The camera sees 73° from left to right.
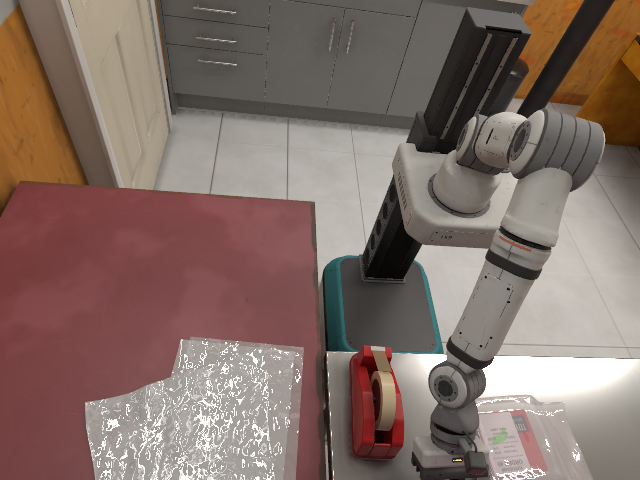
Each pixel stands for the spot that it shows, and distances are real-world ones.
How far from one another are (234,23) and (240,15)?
5.2 centimetres

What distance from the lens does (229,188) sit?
7.460ft

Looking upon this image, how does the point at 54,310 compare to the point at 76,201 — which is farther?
the point at 76,201

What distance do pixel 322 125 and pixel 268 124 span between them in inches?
13.31

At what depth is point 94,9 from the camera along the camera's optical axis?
1.336 m

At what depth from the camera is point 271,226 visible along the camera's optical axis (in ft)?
3.824

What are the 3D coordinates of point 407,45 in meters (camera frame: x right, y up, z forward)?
(0.464, 1.031, 2.293)

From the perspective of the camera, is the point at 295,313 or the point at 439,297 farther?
the point at 439,297

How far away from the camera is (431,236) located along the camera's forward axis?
1067mm

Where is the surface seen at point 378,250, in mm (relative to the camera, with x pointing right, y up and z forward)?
(211, -38, 1561)

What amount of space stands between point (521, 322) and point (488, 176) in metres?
1.279

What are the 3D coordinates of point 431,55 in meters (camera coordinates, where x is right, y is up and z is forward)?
(0.601, 0.994, 2.331)

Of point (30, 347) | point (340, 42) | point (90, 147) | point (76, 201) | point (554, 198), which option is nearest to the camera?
point (554, 198)

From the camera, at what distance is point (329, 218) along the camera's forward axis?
88.54 inches

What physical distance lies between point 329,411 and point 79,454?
463mm

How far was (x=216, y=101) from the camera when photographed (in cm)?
258.1

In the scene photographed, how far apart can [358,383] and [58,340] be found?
62.5cm

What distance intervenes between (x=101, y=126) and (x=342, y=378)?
3.676 ft

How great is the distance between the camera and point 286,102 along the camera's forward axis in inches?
99.58

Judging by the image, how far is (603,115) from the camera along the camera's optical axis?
285.5cm

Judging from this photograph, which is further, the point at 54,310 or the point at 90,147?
the point at 90,147

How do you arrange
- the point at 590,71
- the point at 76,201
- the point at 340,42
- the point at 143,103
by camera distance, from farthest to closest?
the point at 590,71 → the point at 340,42 → the point at 143,103 → the point at 76,201

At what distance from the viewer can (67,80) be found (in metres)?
1.293
